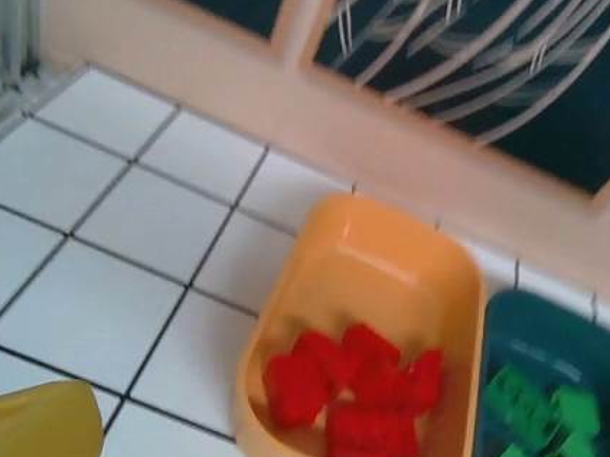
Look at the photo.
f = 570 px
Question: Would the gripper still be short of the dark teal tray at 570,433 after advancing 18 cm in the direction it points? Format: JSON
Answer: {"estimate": true}

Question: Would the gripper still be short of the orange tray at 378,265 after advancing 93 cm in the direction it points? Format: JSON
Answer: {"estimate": false}

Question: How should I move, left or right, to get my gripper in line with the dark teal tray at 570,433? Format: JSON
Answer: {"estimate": "right"}

